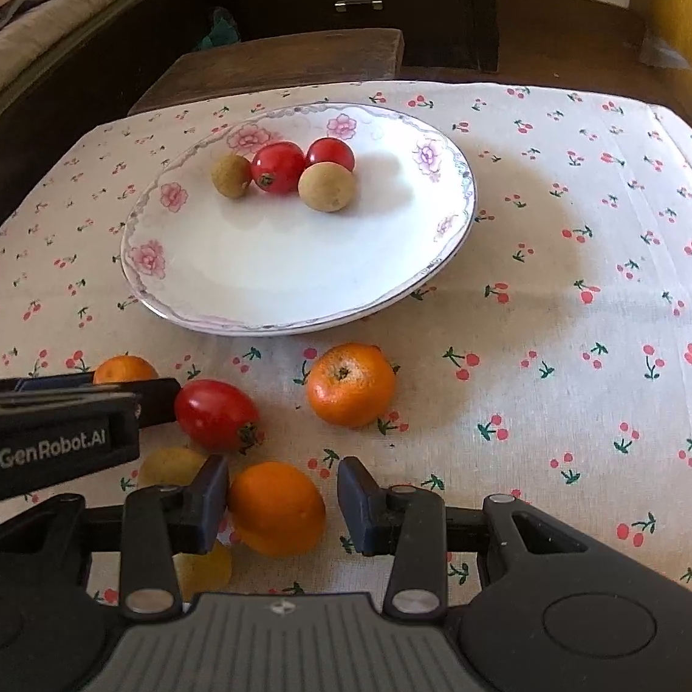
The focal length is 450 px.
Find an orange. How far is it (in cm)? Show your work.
Position in the image: (276, 506)
Opposite edges: (233, 523), (320, 496)
Size in the image = sqrt((320 - 233)^2 + (523 - 496)^2) = 91 px
True size: about 2.7 cm
Distance from the camera = focal length * true size / size in the image = 450 * 2.7 / 91 = 13.4 cm
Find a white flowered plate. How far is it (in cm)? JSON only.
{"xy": [259, 264], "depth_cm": 23.4}
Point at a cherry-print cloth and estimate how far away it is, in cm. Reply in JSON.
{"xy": [579, 366], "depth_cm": 16.6}
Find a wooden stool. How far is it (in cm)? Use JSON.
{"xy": [363, 53], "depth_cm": 36.5}
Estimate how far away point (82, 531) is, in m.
0.079
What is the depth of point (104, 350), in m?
0.237
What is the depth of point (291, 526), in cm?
12.4
